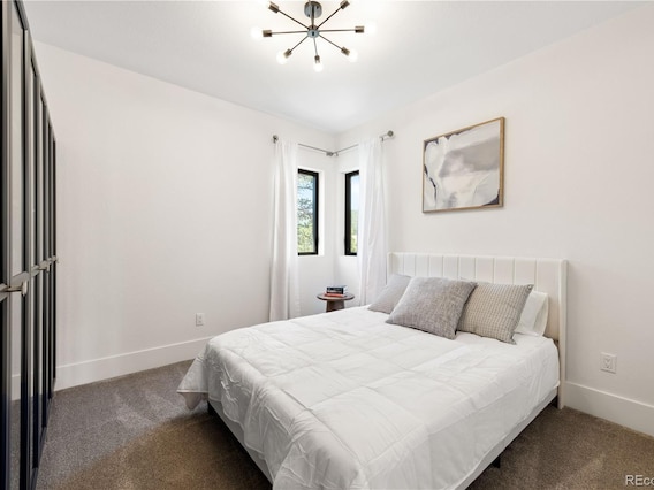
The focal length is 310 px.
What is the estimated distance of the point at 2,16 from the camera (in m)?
0.85

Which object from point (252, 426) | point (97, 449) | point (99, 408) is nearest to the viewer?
point (252, 426)

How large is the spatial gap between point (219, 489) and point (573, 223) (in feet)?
8.66

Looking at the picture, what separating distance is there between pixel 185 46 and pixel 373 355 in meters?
2.53

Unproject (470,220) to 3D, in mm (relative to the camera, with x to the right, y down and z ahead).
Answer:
(1256, -217, 2692)

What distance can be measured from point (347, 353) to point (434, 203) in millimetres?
1810

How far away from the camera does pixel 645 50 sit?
185 cm

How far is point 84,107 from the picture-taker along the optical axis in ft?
8.20

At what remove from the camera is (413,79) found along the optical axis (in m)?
2.73

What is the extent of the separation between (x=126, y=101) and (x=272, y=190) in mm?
1523

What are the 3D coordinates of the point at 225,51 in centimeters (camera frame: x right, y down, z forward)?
(-76, -146, 236)

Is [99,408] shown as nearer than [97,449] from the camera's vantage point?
No

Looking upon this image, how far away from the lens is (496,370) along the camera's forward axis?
154cm

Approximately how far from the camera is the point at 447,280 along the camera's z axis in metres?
2.42

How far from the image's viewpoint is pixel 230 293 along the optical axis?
3.29 meters

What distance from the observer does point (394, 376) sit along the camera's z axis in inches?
57.4

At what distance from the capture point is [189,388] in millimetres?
1938

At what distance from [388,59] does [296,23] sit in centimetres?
79

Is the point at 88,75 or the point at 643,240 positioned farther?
the point at 88,75

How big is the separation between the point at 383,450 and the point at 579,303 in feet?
6.38

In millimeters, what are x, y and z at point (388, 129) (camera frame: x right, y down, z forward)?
(683, -1274, 3407)

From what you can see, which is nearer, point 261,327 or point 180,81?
point 261,327

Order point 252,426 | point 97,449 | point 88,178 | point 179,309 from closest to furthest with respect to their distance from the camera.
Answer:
point 252,426, point 97,449, point 88,178, point 179,309
